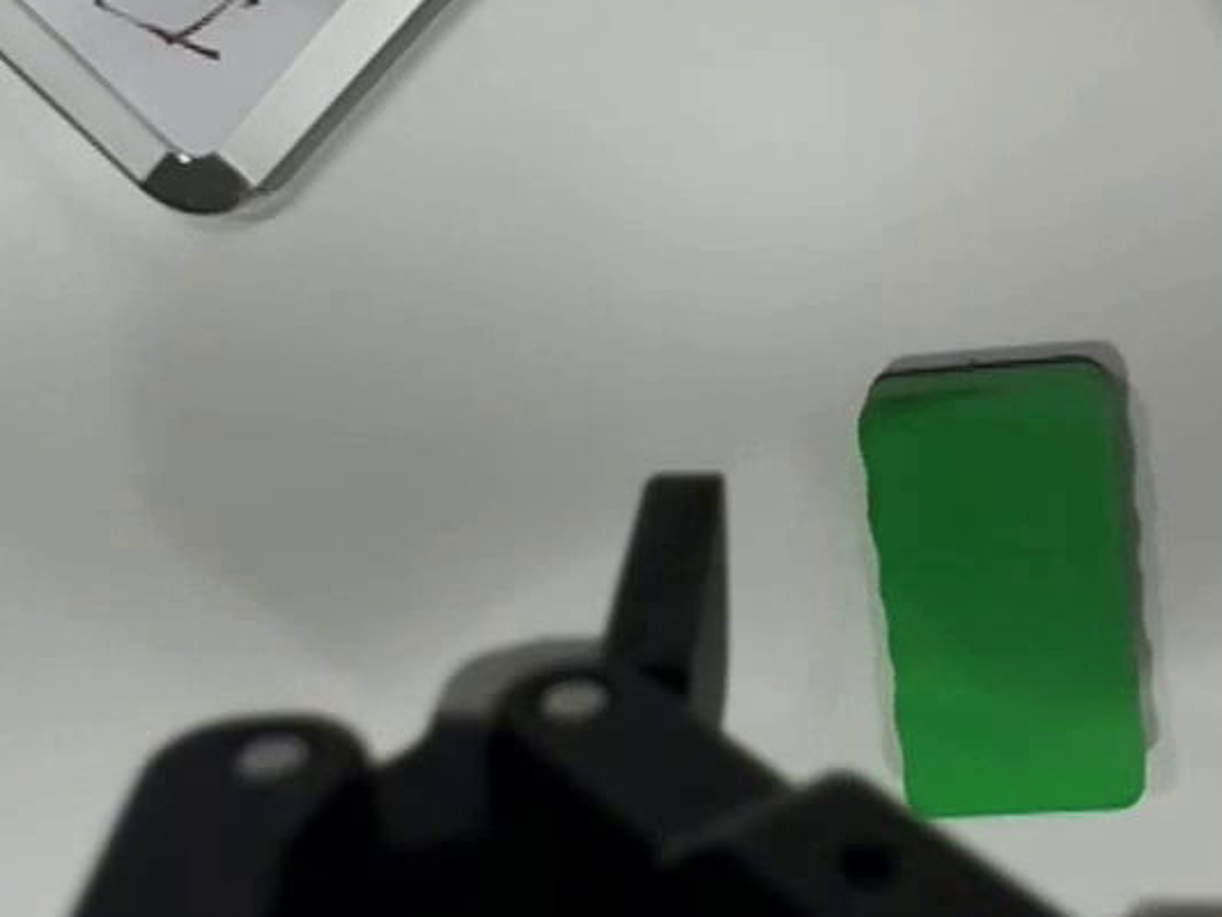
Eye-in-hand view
How far is the duster from me, looking through this camera? A rough figure will do.
About 37 centimeters
How wide must the gripper open to fit around the duster? A rough figure will do.
About 6 centimeters
Let me know the length of the duster. A rough figure will do.
About 11 centimeters
